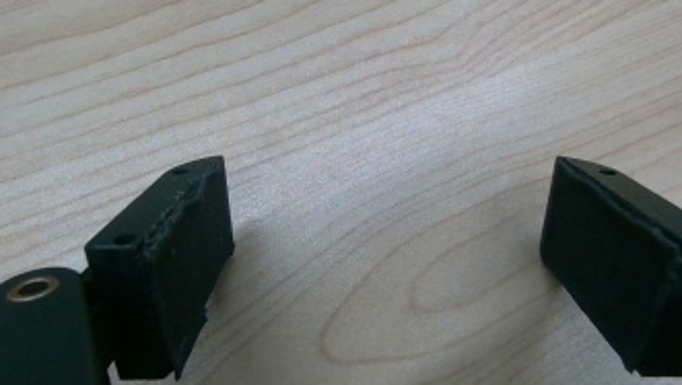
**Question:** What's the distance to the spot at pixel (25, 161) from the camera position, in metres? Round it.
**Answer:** 0.12 m

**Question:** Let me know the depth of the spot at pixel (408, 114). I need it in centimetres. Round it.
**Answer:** 12 cm

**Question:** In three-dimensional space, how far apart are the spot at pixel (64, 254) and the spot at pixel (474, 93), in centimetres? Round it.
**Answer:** 11 cm

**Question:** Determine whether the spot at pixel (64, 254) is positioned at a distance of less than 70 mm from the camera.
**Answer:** no

